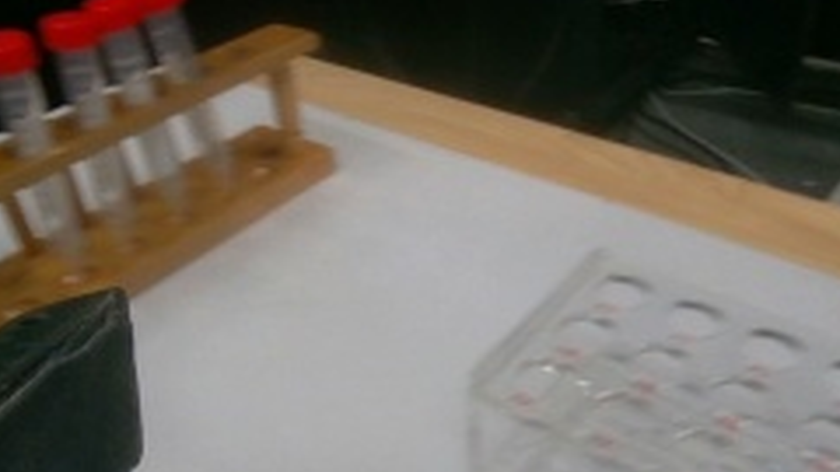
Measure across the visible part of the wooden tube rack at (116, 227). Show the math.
Physical span ≈ 9.0 cm
Edges: (66, 113), (144, 289)
Span in pixels = √((144 − 66)² + (289 − 113)²) = 193 px
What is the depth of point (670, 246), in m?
0.38
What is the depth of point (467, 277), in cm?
37.3
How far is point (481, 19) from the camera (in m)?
1.59
